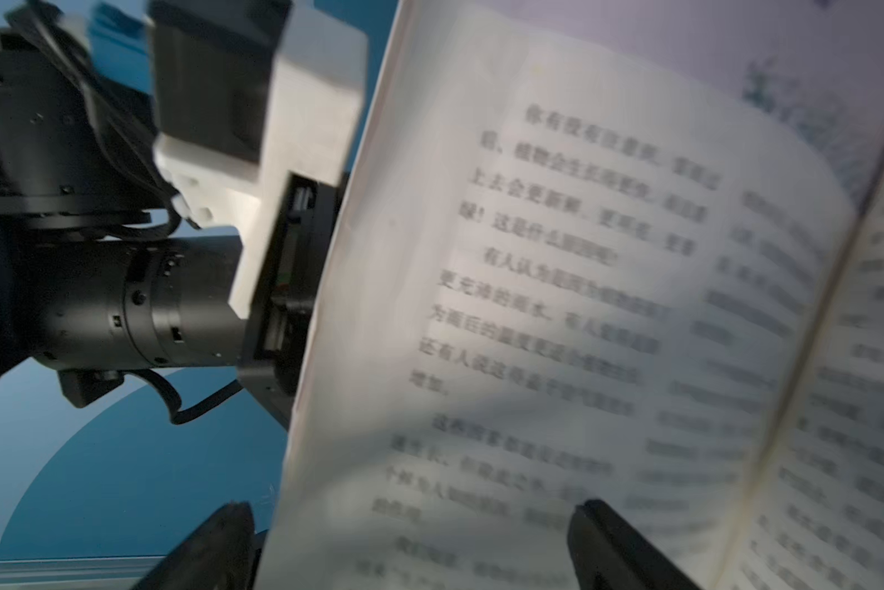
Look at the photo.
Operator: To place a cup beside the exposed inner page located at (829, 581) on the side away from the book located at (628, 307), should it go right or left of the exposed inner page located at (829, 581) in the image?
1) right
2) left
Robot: 1
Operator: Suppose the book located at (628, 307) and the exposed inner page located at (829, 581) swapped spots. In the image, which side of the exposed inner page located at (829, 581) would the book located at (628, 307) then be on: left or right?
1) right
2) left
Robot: 1
